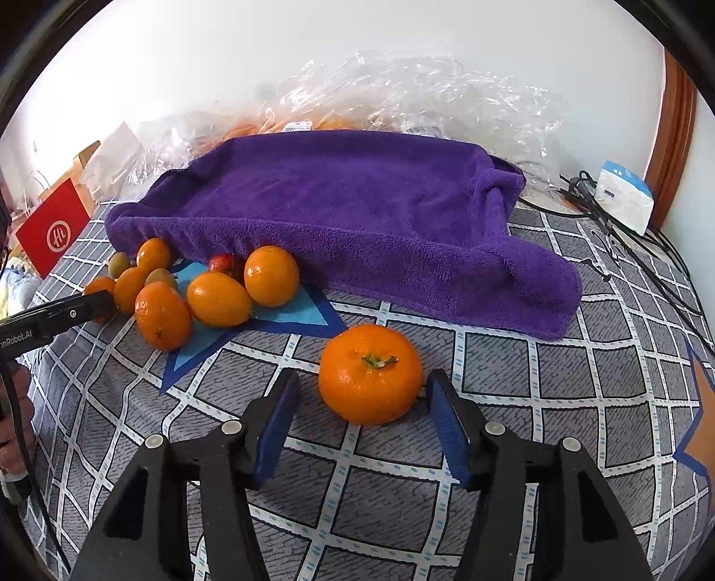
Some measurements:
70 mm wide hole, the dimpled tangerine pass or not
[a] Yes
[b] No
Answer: a
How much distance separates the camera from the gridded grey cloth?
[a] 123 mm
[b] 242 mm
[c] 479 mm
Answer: a
